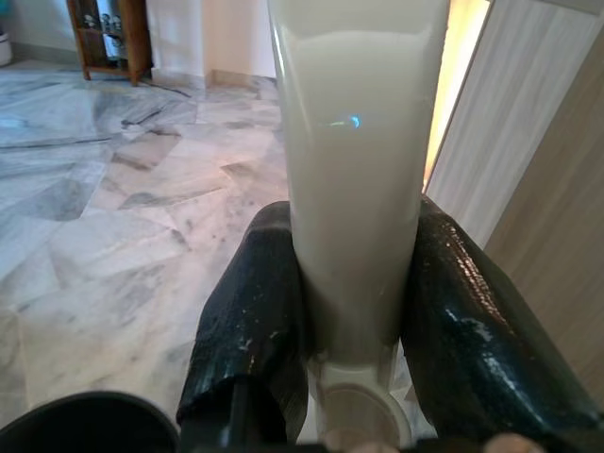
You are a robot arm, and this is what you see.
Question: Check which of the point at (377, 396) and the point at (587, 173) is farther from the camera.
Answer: the point at (587, 173)

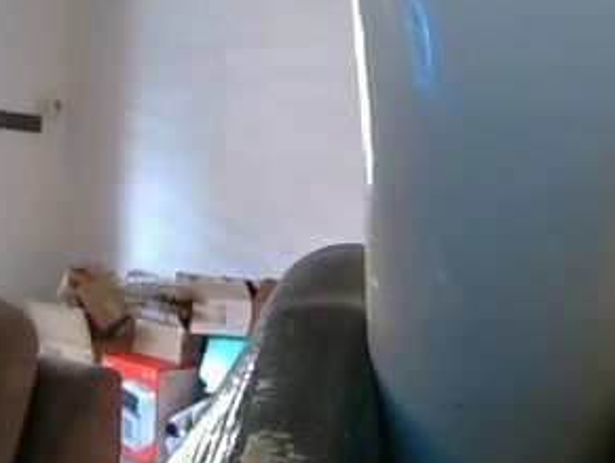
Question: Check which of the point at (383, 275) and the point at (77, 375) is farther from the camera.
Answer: the point at (77, 375)

